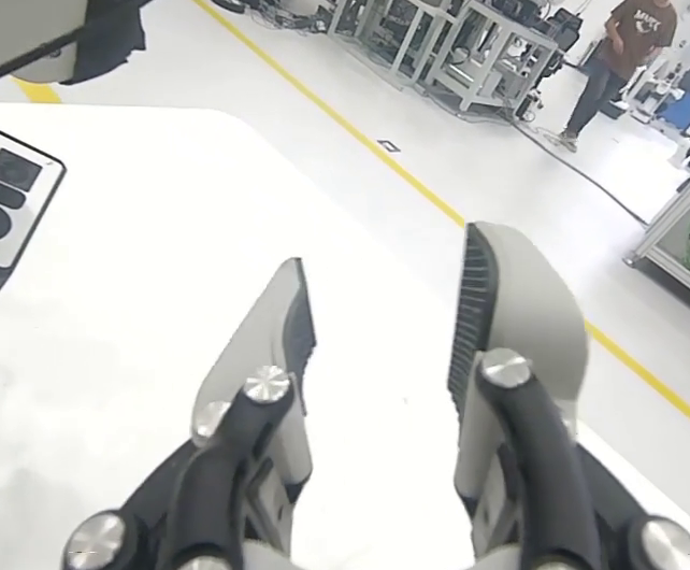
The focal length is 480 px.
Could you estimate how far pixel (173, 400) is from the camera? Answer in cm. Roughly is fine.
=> 37 cm
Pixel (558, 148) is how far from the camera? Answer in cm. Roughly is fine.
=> 428 cm
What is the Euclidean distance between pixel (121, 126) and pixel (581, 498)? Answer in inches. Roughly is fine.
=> 26 in
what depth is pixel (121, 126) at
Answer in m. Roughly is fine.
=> 0.61 m
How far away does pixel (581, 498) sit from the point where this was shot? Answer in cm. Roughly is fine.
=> 7 cm
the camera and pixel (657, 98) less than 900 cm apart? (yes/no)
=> yes
